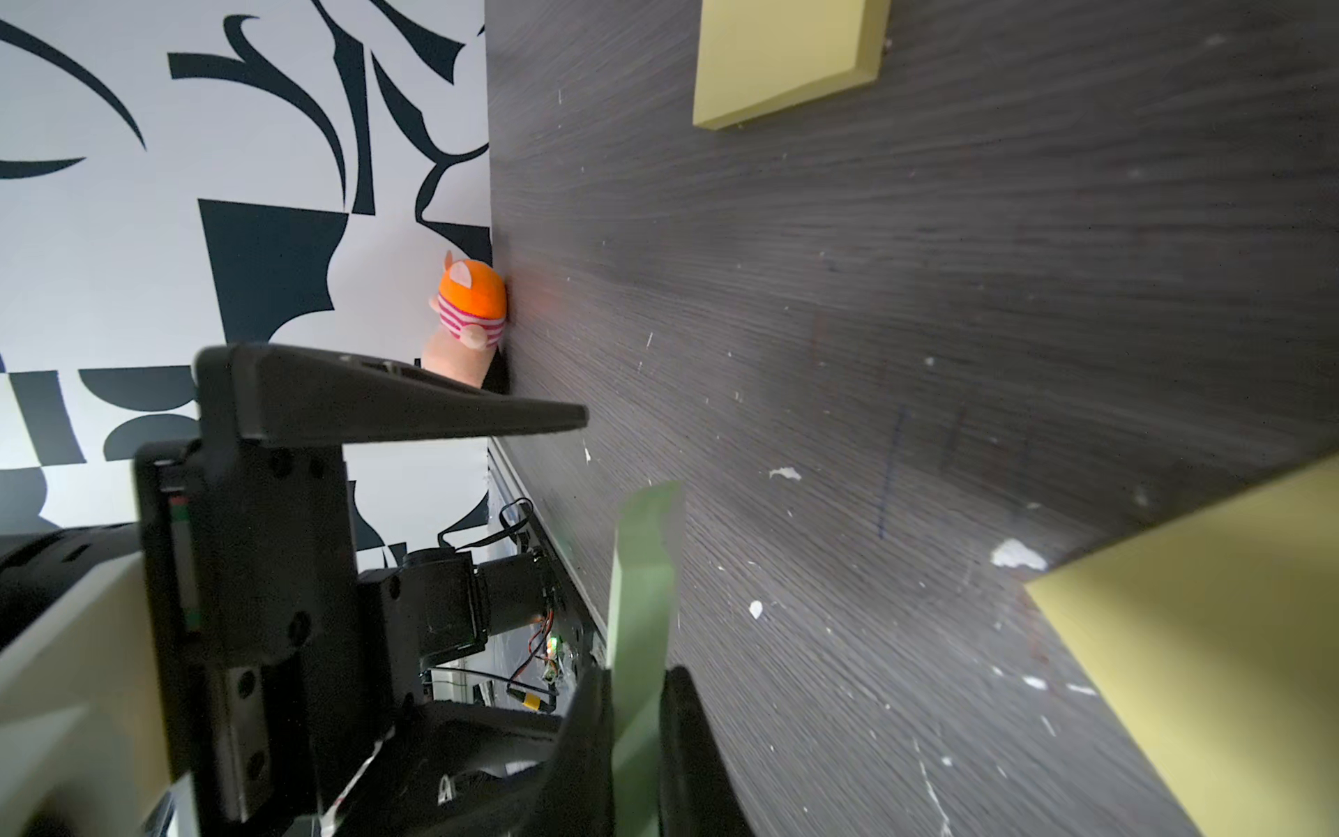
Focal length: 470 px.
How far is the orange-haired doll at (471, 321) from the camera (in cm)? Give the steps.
Real span ≈ 8.2 cm
Opposite edges: (432, 309), (502, 332)
Span in pixels = √((502 − 432)² + (332 − 309)²) = 74 px
Depth = focal length × real span ÷ span in pixels = 470 × 8.2 ÷ 74 = 52.1 cm
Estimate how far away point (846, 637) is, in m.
0.16
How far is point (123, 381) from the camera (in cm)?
50.1
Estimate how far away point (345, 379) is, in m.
0.11
